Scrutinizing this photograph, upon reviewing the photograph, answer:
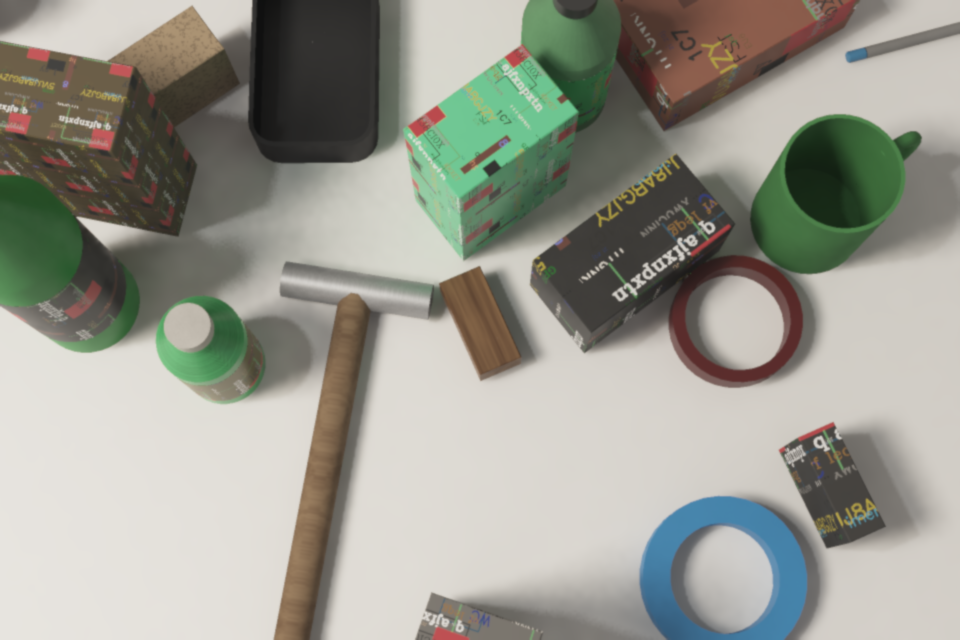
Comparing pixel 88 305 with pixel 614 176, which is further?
pixel 614 176

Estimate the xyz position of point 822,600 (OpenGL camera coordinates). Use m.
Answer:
(0.243, -0.199, -0.985)

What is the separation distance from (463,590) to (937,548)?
340mm

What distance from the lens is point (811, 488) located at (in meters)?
0.96

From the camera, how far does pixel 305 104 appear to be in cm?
106.6

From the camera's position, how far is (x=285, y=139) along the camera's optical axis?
41.72 inches

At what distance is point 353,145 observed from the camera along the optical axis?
102.3 centimetres

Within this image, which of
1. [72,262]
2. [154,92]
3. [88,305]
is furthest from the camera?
[154,92]

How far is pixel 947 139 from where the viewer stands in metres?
1.06

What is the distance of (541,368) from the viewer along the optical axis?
1.02 m

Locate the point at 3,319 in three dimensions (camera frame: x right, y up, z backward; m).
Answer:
(-0.354, 0.000, -1.033)

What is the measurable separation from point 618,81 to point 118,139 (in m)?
0.40

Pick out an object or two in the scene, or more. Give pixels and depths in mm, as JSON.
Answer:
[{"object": "hammer", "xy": [333, 416], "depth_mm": 990}]

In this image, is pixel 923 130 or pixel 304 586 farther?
pixel 923 130

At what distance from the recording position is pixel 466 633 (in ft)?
2.60

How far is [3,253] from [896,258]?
632 millimetres

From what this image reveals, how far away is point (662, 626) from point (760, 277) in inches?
10.36

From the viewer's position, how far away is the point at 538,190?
100.8 cm
